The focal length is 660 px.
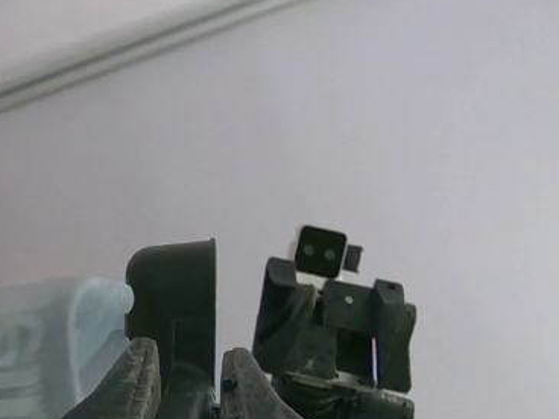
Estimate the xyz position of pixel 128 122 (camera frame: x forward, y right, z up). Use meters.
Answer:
(0.845, -0.196, 0.112)

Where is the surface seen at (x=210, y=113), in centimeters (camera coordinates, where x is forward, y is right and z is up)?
(85.2, -9.1, 12.2)

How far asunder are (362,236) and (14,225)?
0.454 meters

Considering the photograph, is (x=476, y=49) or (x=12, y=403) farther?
(x=476, y=49)

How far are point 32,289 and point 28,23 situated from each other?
0.400 metres

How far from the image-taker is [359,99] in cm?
86.3

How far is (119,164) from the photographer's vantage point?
843 millimetres

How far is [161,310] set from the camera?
176 mm

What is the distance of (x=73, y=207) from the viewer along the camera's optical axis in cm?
83.8

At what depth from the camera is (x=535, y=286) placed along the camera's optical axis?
869 millimetres

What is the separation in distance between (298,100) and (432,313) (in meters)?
0.320

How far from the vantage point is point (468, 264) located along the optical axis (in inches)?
34.05

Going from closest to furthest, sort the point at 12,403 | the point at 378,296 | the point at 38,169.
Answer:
the point at 12,403, the point at 378,296, the point at 38,169

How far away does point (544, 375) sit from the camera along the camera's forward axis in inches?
34.11

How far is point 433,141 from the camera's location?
86.7 centimetres

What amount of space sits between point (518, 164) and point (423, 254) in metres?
0.161

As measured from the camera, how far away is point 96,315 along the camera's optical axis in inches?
16.47

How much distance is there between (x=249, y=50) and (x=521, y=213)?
0.399 metres

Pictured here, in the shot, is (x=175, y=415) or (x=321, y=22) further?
(x=321, y=22)

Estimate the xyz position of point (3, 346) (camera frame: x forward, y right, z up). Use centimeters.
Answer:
(35.7, -15.9, -7.9)

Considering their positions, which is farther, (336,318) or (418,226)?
(418,226)

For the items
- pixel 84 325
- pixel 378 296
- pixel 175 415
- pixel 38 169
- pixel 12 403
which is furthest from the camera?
pixel 38 169

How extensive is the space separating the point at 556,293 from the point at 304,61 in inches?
17.05
